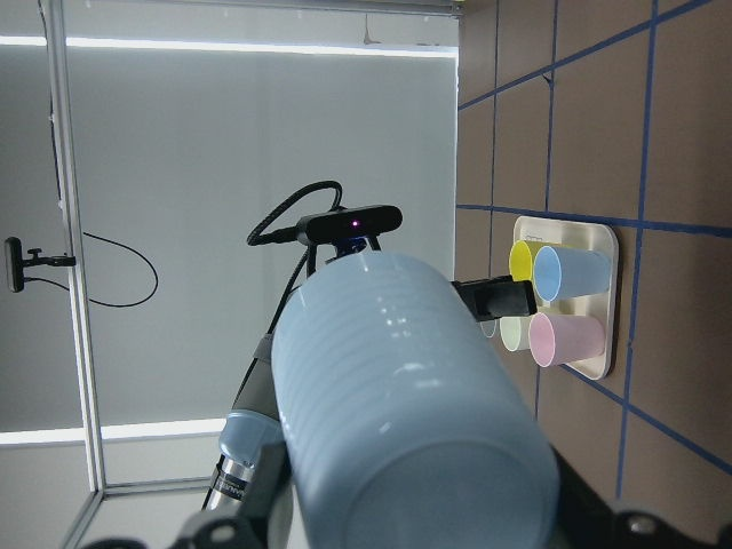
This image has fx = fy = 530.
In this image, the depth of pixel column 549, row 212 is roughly 88.8 centimetres.
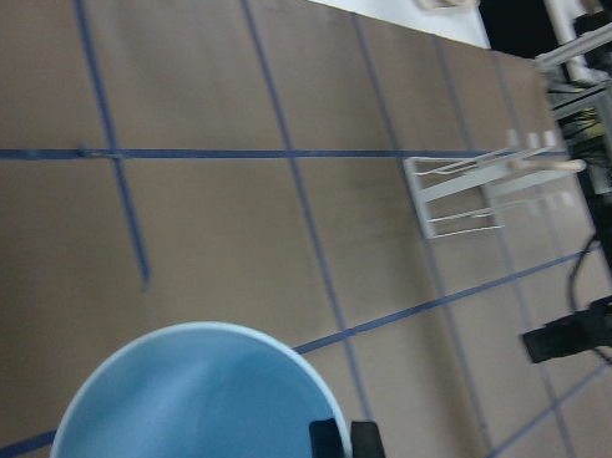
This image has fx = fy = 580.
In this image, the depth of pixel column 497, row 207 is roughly 95.9 centimetres.
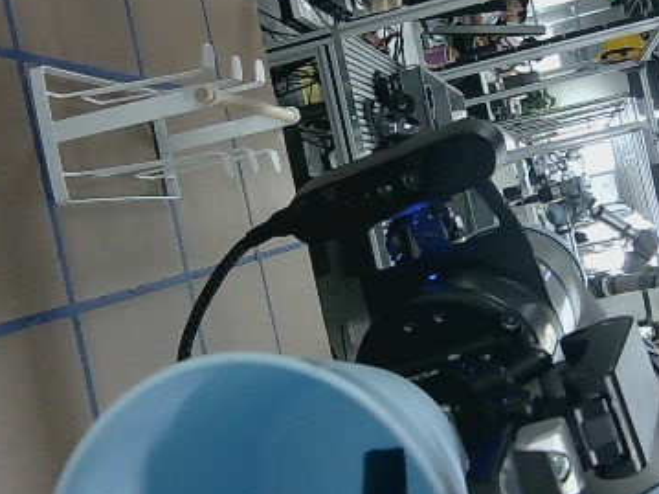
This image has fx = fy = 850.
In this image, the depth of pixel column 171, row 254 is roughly 101.2 centimetres.
